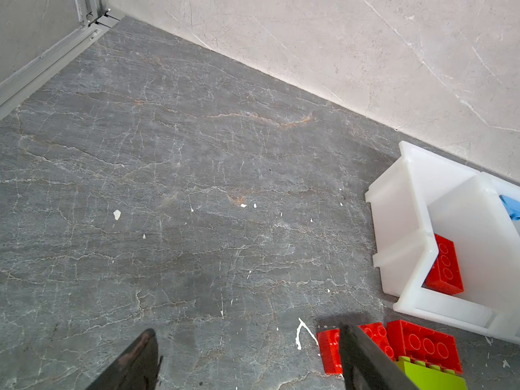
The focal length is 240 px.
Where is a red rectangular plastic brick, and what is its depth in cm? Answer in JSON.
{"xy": [428, 346], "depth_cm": 24.1}
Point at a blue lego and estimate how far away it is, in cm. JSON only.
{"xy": [518, 208], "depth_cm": 32.5}
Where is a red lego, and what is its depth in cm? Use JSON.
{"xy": [442, 280], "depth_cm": 28.4}
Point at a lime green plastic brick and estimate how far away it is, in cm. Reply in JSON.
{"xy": [442, 385], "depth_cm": 21.3}
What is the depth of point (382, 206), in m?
0.315
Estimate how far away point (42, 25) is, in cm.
36.2
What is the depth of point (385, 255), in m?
0.279
